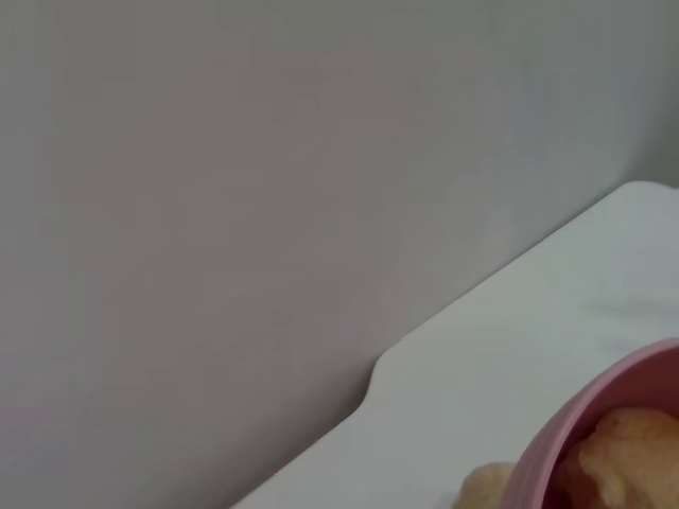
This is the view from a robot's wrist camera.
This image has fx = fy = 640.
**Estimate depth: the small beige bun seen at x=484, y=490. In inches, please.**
Roughly 11.6 in

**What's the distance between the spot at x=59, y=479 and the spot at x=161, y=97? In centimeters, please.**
Roughly 17.6 cm

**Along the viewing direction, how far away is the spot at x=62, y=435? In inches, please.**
Roughly 11.1 in

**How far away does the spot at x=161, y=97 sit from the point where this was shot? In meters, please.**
Roughly 0.250 m

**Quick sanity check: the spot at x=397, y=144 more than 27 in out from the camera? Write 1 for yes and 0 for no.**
0

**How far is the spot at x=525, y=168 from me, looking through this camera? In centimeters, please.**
Roughly 48.7 cm

